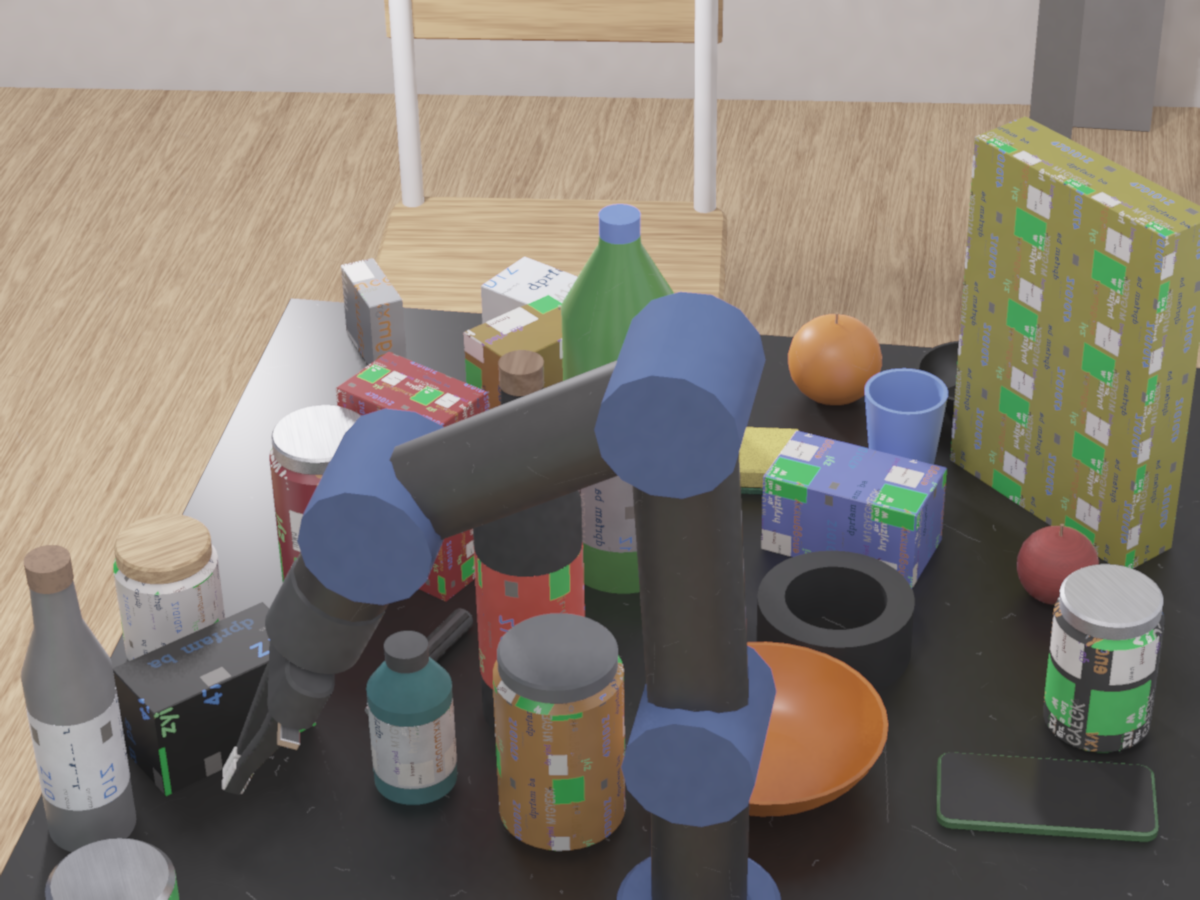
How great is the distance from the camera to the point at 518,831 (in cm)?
177.0

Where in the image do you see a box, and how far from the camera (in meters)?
(853,503), 1.984 meters

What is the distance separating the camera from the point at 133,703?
1.808 m

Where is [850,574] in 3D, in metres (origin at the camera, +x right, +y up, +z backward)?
(0.188, -0.094, -1.952)

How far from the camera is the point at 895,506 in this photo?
6.475ft

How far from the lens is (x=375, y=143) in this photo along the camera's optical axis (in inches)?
176.56

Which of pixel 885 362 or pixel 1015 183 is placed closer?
pixel 1015 183

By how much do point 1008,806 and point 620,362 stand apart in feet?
1.726

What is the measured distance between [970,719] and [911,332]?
83.62 inches

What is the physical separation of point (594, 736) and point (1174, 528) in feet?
1.937

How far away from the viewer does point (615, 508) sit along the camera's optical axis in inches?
77.14

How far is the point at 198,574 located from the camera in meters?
1.890

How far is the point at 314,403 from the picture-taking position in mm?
2229

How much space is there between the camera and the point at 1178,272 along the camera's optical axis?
73.73 inches

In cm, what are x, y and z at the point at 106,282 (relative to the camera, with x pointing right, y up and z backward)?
(-78.3, 26.6, -411.7)

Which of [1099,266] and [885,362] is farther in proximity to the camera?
[885,362]

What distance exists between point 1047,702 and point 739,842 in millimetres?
330

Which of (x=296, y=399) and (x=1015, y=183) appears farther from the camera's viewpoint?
(x=296, y=399)
